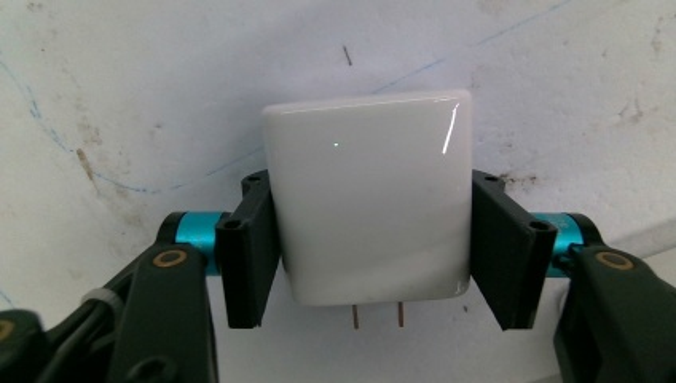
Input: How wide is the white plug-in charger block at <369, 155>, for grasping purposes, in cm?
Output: 4.2
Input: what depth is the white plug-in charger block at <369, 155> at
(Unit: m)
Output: 0.071
